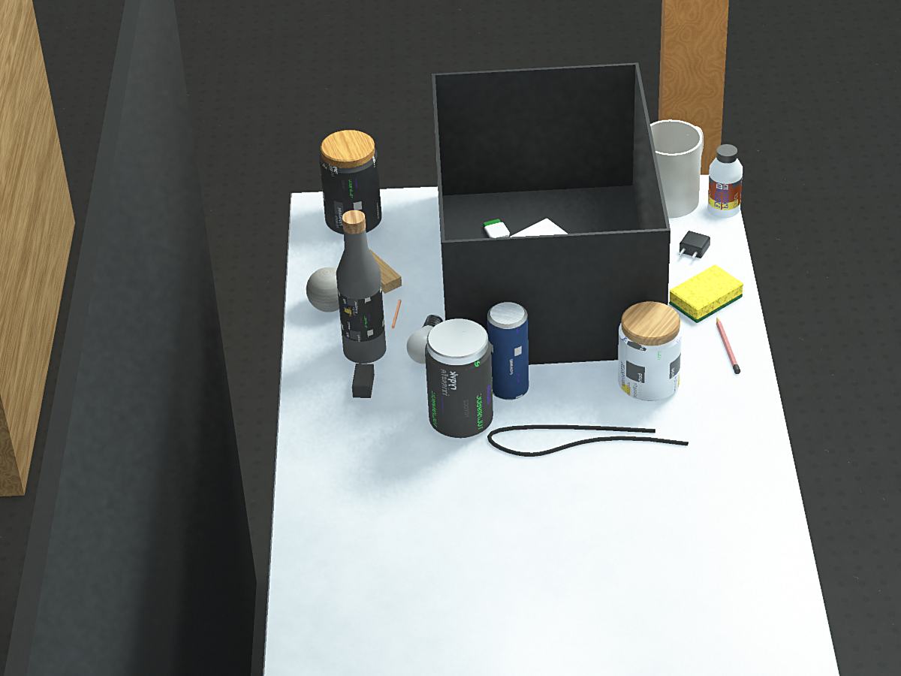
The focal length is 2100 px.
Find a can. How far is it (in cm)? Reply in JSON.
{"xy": [508, 350], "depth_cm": 277.6}
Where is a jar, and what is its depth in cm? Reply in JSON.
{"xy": [350, 178], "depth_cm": 305.2}
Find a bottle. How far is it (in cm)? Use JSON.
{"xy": [360, 294], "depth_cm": 282.7}
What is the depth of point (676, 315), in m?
2.785
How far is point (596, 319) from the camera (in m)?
2.844
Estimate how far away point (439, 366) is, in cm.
270.7
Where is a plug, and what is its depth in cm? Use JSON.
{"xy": [495, 229], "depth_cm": 310.6}
